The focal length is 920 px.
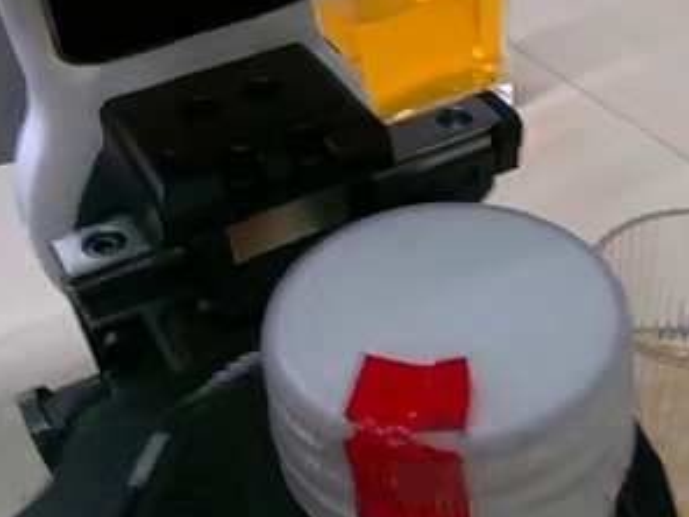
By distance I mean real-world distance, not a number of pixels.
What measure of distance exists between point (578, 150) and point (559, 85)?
64mm

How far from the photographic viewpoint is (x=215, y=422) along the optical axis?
0.267ft

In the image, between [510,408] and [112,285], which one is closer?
[510,408]

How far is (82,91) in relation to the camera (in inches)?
5.73

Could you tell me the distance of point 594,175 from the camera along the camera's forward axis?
436 millimetres

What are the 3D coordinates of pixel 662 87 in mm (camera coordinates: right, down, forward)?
(175, -95, 492)

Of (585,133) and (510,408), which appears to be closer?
(510,408)

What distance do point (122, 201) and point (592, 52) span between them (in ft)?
1.431

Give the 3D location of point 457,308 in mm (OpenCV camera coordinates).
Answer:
(12, 5, 92)

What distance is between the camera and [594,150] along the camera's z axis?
0.453 m

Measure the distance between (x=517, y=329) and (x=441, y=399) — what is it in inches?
0.46

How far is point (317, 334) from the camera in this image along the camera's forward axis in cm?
9.3

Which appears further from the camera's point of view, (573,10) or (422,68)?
(573,10)

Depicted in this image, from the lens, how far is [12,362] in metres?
0.376

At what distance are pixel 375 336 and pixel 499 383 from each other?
0.014 metres

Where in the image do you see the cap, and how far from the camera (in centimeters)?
(443, 364), 8.6 centimeters

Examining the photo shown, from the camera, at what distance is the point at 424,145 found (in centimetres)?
15.2

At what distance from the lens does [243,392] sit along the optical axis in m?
0.087
